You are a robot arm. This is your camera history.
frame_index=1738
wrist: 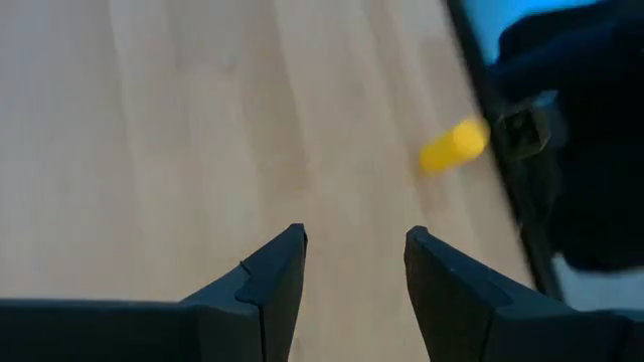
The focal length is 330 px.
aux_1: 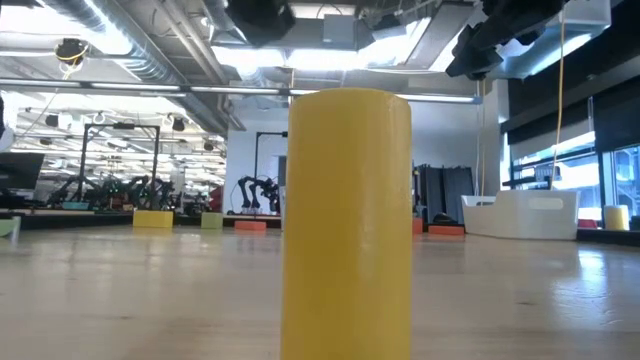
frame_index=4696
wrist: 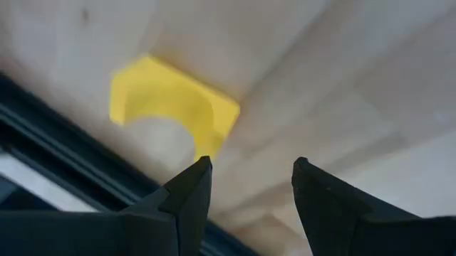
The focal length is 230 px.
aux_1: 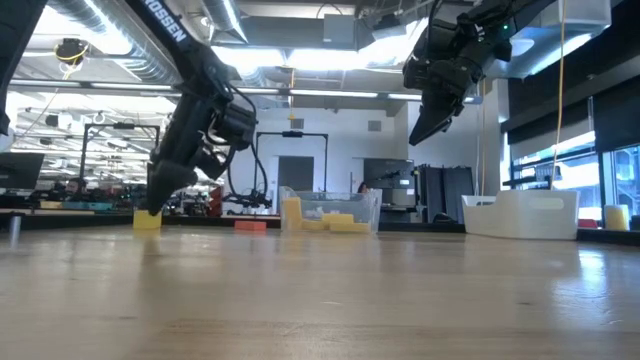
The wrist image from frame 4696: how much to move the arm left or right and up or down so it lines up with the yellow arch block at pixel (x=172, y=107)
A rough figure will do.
Centering the claw on the yellow arch block at pixel (x=172, y=107) means moving it 4 cm left and 2 cm up.
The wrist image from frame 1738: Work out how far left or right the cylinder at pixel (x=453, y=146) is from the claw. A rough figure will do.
The TCP must translate sideways to align with the cylinder at pixel (x=453, y=146), by 10 cm right.
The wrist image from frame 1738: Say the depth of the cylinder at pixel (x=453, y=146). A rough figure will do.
In camera coordinates, the cylinder at pixel (x=453, y=146) has a depth of 27 cm.
